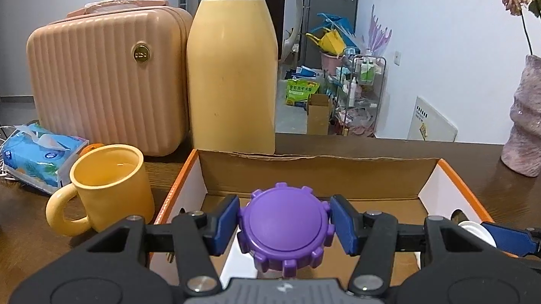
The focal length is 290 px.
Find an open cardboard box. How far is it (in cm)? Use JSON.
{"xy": [317, 178], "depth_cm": 35.8}
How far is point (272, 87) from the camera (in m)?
0.429
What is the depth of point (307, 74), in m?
2.831
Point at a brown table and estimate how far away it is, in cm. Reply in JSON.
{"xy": [515, 200], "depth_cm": 37.0}
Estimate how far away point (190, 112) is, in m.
0.415
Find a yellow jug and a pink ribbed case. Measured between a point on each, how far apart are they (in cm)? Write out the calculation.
Yellow jug: at (232, 60), depth: about 36.8 cm
Pink ribbed case: at (108, 79), depth: about 35.8 cm
Offset across the image: about 19.2 cm
Depth offset = 36.8 - 35.8 = 1.0 cm
Total distance = sqrt(offset across the image^2 + depth offset^2) = sqrt(19.2^2 + 1.0^2) = 19.2 cm
